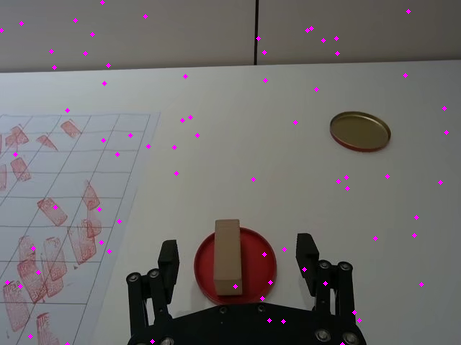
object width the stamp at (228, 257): 18 millimetres
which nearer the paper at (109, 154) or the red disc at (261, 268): The red disc
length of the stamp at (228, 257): 54 millimetres
